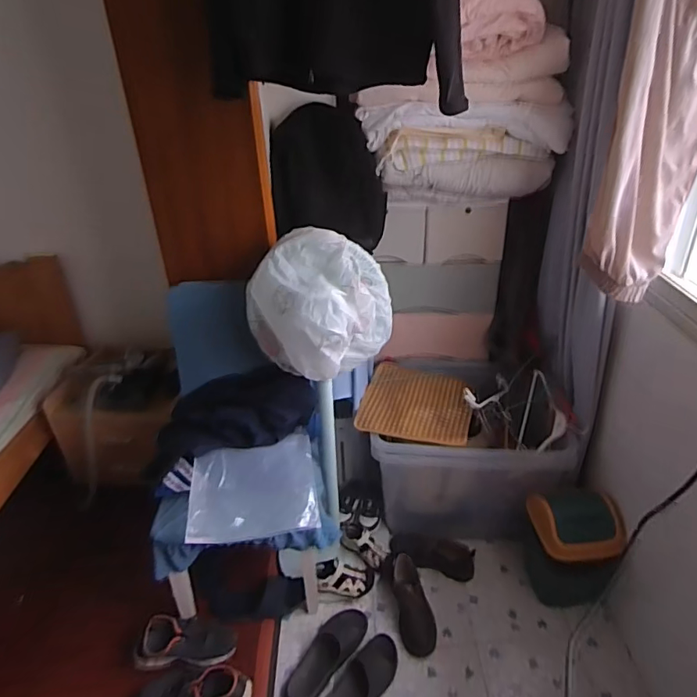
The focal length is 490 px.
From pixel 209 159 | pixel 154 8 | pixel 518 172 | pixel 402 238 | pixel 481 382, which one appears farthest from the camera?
pixel 481 382

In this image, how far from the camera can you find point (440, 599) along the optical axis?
5.663 ft

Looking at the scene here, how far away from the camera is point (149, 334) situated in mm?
2311

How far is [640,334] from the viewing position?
1381 millimetres

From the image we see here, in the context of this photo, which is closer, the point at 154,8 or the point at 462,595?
the point at 154,8

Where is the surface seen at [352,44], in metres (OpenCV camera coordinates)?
(0.011, -0.686, 1.070)

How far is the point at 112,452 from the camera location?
2012 mm

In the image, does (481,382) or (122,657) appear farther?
(481,382)

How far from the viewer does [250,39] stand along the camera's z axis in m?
1.039

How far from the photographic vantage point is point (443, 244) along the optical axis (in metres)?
1.821

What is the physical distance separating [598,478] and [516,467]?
262 millimetres

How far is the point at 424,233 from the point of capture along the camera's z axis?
1.789 m

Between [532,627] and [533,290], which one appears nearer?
[532,627]

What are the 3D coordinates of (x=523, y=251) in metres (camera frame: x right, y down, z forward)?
(0.661, -0.370, 1.793)

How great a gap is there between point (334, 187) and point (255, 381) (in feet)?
2.168

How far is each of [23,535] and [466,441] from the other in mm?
1554

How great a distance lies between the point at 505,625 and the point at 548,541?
1.197 ft

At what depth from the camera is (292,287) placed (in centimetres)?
136.8

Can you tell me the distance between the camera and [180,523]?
1.434 meters

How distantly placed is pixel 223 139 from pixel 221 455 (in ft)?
2.983

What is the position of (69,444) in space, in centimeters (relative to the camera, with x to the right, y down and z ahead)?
(-108.1, 36.5, 207.4)

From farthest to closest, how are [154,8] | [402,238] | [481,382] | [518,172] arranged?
[481,382] → [402,238] → [518,172] → [154,8]

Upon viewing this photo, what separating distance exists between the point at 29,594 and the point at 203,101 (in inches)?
64.77
